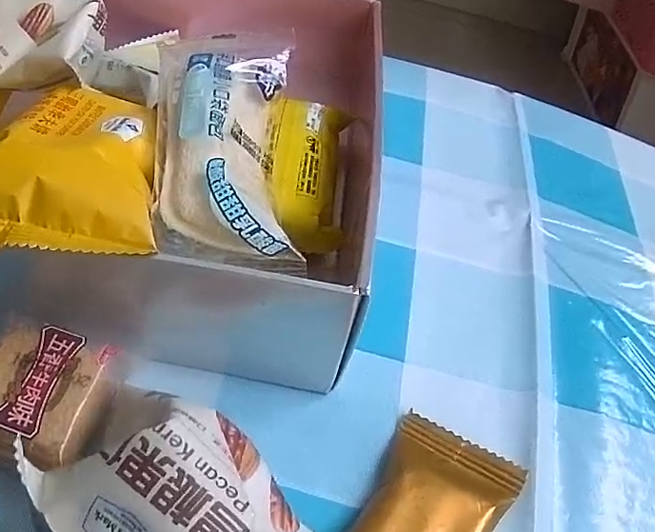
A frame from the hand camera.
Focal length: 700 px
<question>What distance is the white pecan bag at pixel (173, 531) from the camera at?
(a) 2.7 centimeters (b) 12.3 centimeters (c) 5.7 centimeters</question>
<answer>(b)</answer>
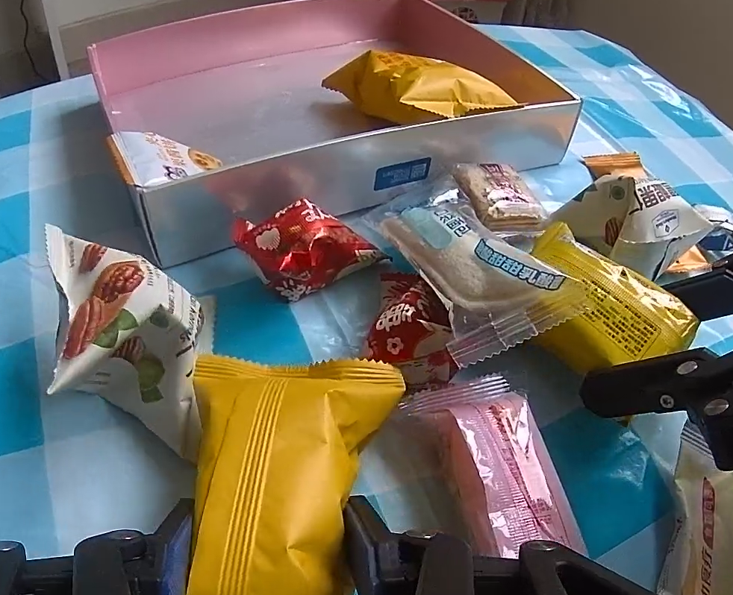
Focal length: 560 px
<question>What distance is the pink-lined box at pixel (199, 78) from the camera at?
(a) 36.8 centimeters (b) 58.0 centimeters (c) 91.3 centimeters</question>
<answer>(a)</answer>
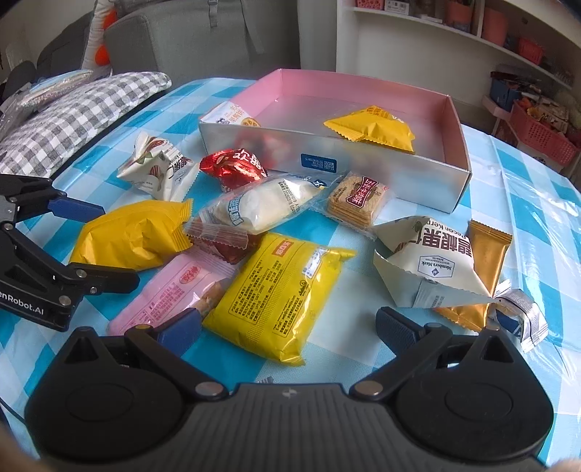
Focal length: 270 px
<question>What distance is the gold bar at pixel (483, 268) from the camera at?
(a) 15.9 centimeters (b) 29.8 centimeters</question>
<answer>(a)</answer>
